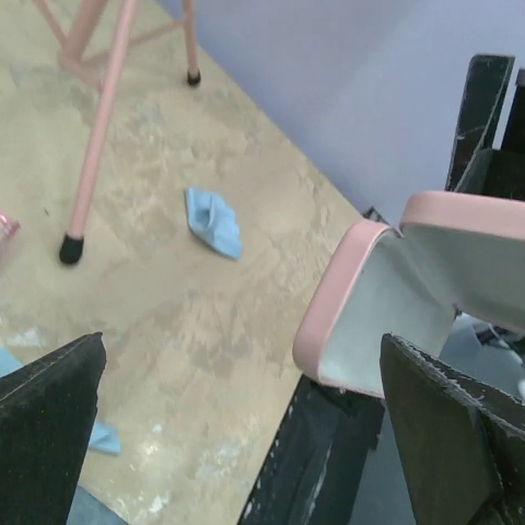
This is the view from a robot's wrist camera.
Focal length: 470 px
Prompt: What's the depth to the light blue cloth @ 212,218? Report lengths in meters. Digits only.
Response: 0.556

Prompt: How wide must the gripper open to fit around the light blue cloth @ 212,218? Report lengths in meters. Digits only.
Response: 0.096

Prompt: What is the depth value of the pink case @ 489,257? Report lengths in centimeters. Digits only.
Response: 17.8

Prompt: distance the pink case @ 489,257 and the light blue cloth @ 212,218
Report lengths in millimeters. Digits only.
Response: 410

